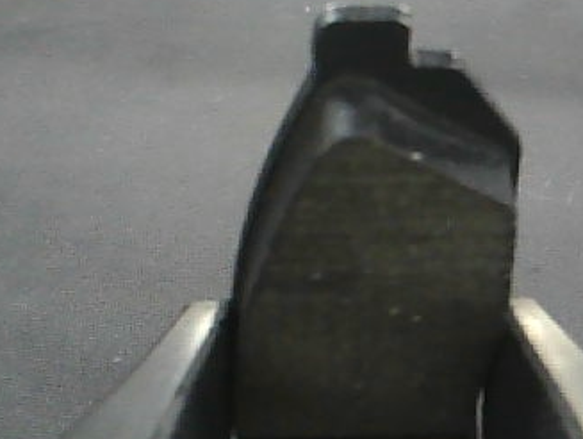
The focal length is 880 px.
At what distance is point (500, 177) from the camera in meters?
0.113

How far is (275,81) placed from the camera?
742mm

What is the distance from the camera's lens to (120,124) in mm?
688

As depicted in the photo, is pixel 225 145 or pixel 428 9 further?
pixel 428 9

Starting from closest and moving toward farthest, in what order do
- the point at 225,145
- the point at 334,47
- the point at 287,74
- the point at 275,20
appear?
1. the point at 334,47
2. the point at 225,145
3. the point at 287,74
4. the point at 275,20

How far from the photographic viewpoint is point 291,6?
87.2cm

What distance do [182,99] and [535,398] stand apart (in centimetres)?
63.8

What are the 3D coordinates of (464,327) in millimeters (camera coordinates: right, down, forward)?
(23, 14, 116)

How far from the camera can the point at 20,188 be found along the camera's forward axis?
2.030ft

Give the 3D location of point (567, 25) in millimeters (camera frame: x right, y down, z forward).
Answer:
(267, -187, 825)

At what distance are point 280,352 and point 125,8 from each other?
0.805 meters

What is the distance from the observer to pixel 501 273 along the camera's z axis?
11.4 cm

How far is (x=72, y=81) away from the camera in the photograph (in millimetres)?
746

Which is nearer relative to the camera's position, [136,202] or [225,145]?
[136,202]

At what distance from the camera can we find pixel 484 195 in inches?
4.33

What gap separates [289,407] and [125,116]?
0.627 metres

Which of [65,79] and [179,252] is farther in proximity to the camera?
[65,79]

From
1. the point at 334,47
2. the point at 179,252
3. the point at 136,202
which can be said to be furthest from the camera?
the point at 136,202

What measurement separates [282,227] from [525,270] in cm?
44.3

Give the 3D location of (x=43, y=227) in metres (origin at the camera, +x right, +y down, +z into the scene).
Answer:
(-0.158, 0.004, 0.581)

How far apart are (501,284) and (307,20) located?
74.4 centimetres

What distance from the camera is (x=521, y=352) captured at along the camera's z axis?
110 mm

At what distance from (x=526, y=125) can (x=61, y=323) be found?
0.373 metres
